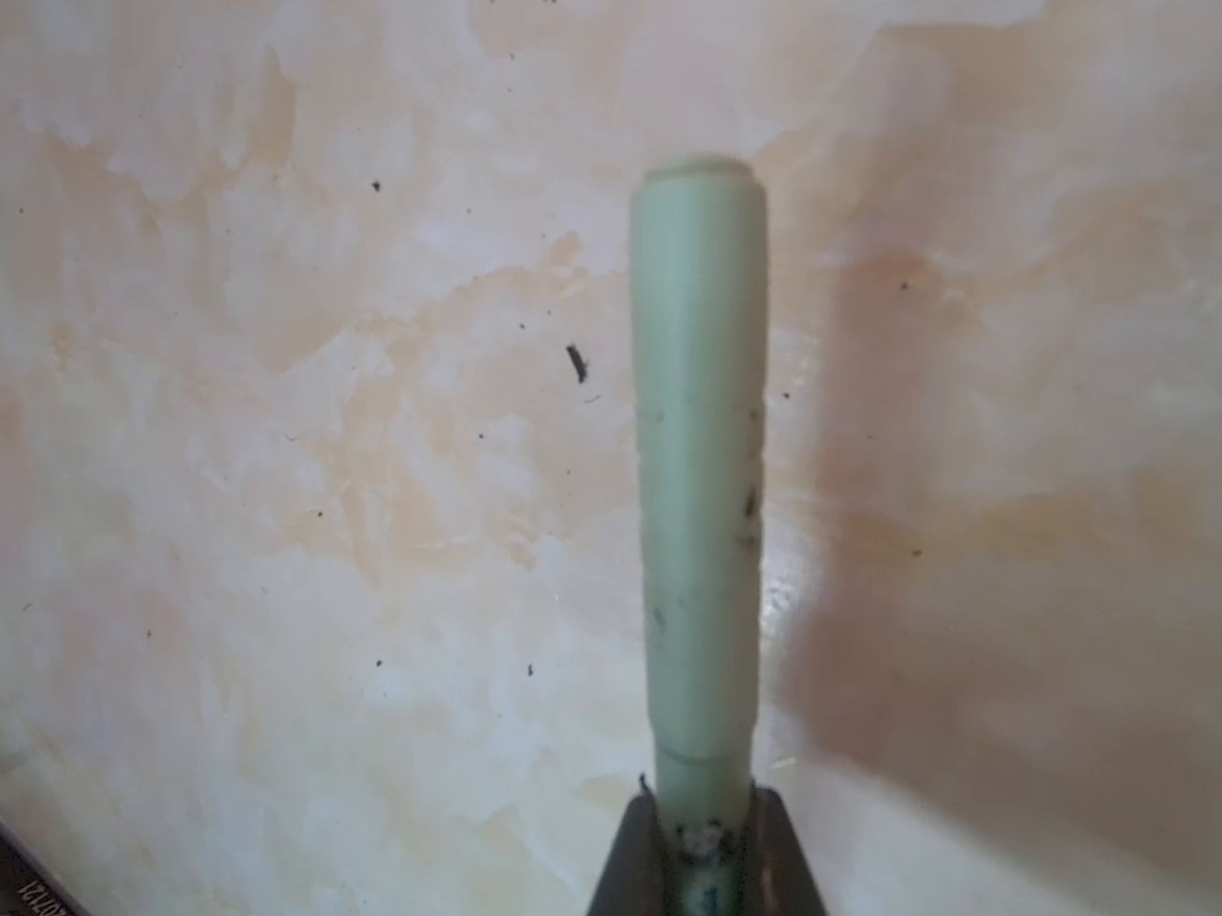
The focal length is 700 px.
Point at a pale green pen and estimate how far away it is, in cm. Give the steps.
Location: (701, 535)
Edges: (645, 620), (758, 620)
Size in the image = 758 - 645 = 113 px
True size: about 1.1 cm
Depth = focal length * true size / size in the image = 700 * 1.1 / 113 = 6.8 cm
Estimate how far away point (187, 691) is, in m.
0.199
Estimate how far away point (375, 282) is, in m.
0.139
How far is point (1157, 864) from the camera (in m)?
0.092
